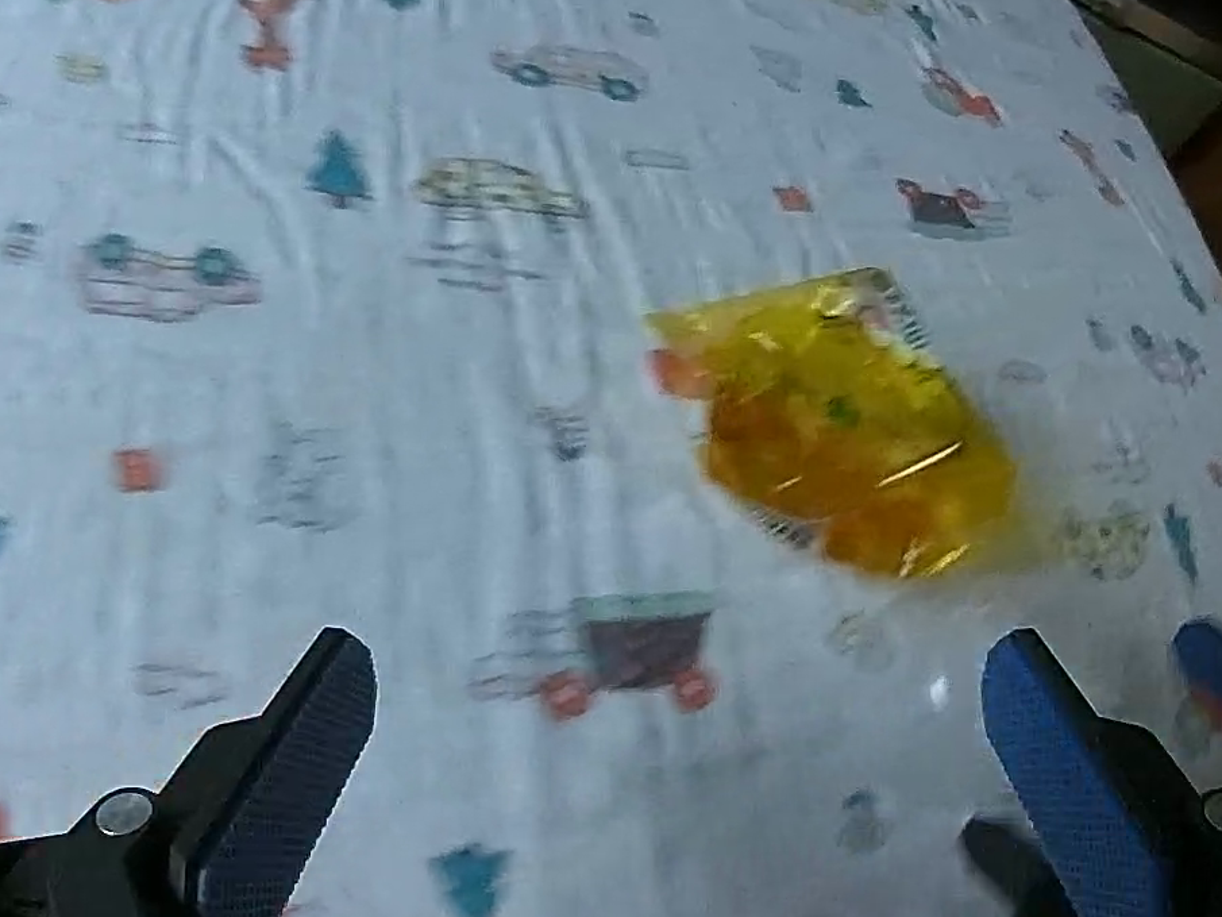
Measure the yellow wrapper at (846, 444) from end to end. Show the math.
Real size ≈ 8.2 cm
Endpoints: (768, 289), (914, 577)
Size in the image = √((914 - 768)² + (577 - 289)²) = 323 px
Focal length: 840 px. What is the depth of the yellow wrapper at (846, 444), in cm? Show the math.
Distance = focal length · real size / size in the image = 840 · 8.2 / 323 = 21.3 cm
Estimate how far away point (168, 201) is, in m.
0.204
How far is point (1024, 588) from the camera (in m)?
0.240
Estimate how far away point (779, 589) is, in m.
0.213
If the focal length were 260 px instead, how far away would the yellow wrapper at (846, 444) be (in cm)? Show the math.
Distance = focal length · real size / size in the image = 260 · 8.2 / 323 = 6.6 cm
